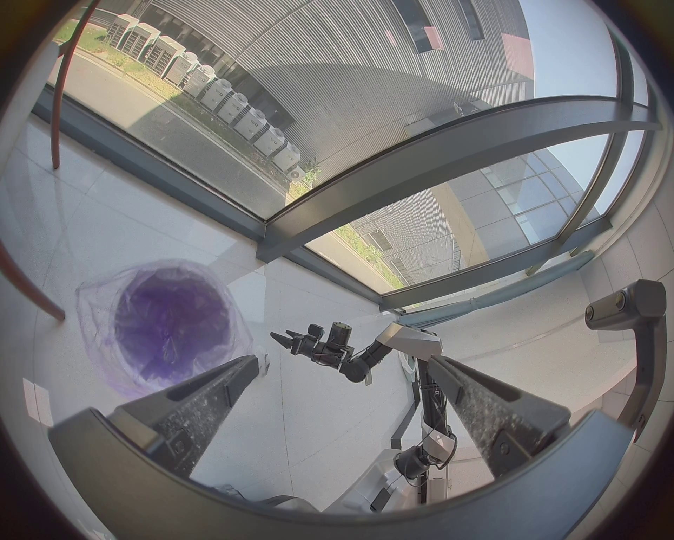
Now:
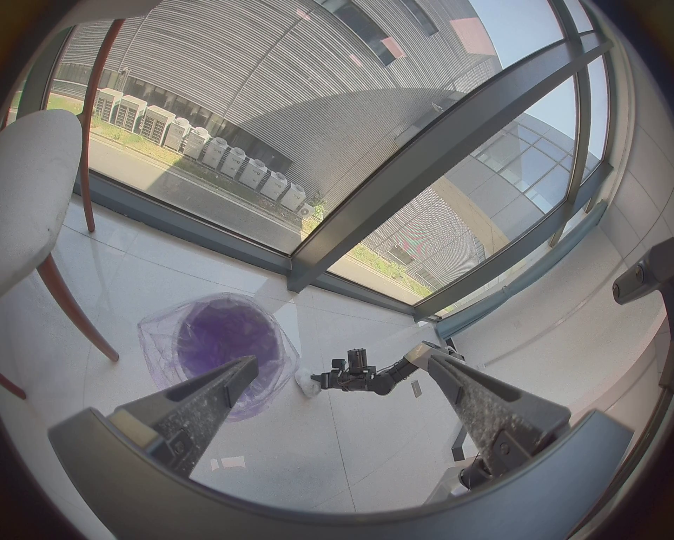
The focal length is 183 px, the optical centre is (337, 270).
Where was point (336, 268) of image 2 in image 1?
[314, 243]
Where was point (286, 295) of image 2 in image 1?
[253, 263]
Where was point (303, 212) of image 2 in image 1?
[293, 174]
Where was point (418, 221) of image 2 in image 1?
[407, 216]
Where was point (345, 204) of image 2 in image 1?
[337, 180]
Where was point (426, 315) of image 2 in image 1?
[392, 307]
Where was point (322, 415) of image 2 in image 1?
[272, 393]
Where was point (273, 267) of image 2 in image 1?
[245, 230]
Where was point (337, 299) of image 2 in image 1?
[307, 276]
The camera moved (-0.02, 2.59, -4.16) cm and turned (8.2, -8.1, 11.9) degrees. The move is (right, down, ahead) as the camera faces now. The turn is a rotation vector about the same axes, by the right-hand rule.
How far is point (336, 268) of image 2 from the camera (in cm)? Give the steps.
In image 1: (314, 243)
Lens distortion: small
Corrected for the turn = (314, 243) rotated by (-8.2, 8.1, -11.9) degrees = (338, 272)
Shift in y = 272 - 268 = 4 px, too small to triangulate
Depth by eye ≈ 99.1 cm
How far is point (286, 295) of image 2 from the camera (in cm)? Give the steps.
In image 1: (253, 263)
Lens distortion: small
Corrected for the turn = (253, 263) rotated by (-8.2, 8.1, -11.9) degrees = (285, 303)
Shift in y = 303 - 295 = 8 px, too small to triangulate
Depth by eye ≈ 77.2 cm
